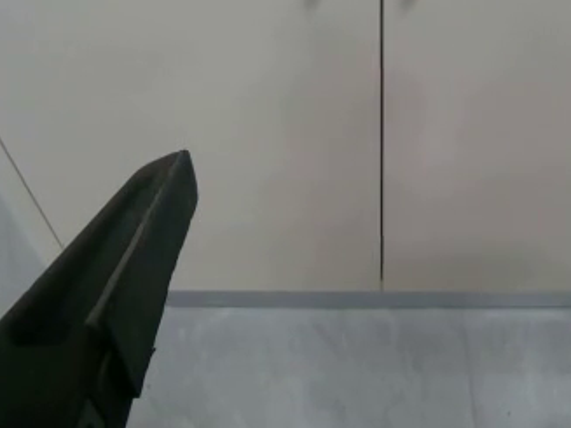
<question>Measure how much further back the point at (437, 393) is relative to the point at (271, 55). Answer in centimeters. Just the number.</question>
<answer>23.4</answer>
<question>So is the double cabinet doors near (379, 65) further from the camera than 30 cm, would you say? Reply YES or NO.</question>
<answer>YES</answer>
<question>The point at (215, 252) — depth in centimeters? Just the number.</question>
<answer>69.4</answer>
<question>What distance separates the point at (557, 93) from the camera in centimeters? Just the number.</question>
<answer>49.4</answer>
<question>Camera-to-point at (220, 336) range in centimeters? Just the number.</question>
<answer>83.5</answer>
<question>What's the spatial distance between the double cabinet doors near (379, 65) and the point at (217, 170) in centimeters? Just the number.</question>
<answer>20.3</answer>
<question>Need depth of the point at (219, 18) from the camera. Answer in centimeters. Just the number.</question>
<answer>47.8</answer>
